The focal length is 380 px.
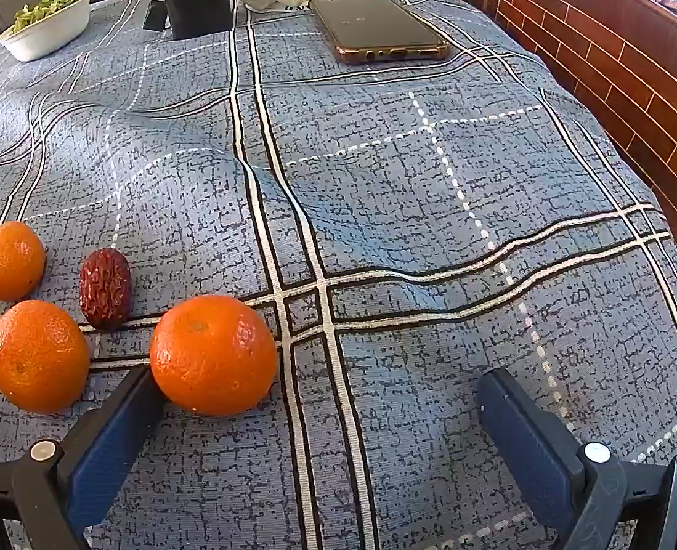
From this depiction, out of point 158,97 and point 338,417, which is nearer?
point 338,417

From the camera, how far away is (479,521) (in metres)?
0.084

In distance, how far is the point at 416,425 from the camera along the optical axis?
0.327ft

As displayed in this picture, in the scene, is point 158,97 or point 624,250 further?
point 158,97

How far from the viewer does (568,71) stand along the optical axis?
673 millimetres

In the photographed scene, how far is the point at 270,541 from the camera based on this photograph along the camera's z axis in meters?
0.079

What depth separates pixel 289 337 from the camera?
0.116 m

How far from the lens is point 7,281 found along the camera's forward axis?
0.358ft

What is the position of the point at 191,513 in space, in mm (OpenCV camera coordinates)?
(-40, 67, 85)

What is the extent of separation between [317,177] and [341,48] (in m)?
0.116

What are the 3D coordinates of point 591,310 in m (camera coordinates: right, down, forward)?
(0.088, 0.013, 0.109)

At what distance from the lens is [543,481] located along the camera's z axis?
0.067 metres

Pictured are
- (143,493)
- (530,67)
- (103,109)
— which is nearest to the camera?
(143,493)

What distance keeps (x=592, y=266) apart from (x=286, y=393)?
0.115m

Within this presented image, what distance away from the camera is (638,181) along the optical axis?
14.0cm

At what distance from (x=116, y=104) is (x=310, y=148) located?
0.155 meters

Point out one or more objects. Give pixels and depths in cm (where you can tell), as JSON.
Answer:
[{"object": "wood-panelled wall", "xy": [634, 95]}, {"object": "orange", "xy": [213, 353], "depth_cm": 8.7}, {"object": "red date", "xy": [105, 289], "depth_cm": 11.2}, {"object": "phone", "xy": [381, 27], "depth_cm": 22.9}]

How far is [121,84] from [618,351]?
0.326m
